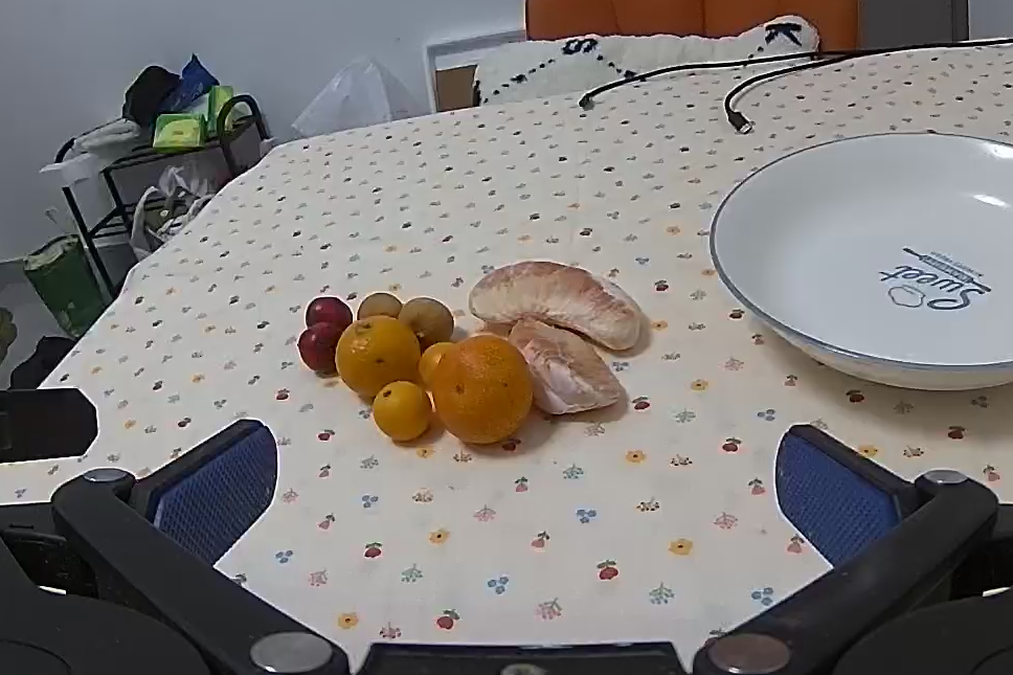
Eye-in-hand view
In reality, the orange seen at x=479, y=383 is 0.039 metres wide.
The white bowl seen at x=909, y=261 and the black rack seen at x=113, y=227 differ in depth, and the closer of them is the white bowl.
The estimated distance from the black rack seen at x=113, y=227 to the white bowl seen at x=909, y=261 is 2.222 metres.
